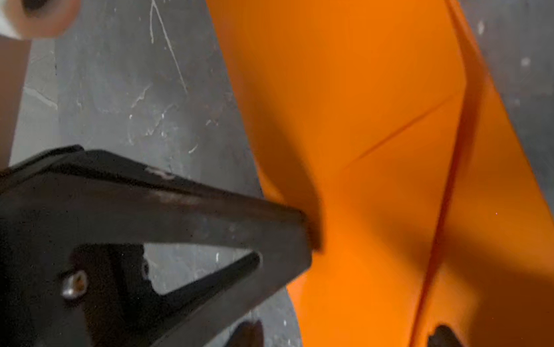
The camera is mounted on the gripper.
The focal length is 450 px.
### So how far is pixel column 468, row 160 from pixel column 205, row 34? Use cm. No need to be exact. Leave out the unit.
14

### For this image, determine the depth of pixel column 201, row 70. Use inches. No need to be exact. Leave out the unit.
8

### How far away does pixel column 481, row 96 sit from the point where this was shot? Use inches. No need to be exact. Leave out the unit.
3

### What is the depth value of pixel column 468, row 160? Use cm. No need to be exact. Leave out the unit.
9

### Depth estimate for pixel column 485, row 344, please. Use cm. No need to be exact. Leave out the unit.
10

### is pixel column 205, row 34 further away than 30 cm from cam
No.

